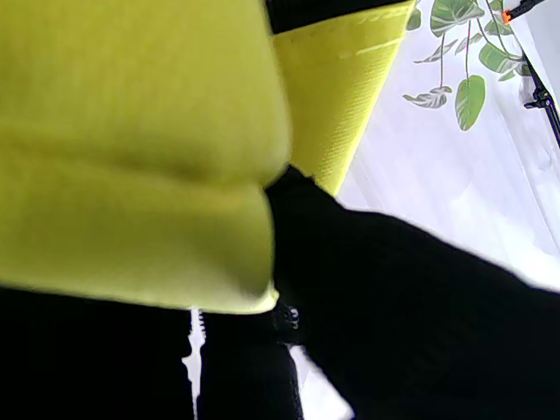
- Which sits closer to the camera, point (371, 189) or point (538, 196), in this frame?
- Point (371, 189) is nearer.
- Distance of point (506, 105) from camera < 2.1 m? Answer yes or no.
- yes
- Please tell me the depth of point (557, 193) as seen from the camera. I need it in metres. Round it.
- Maybe 0.96 m.
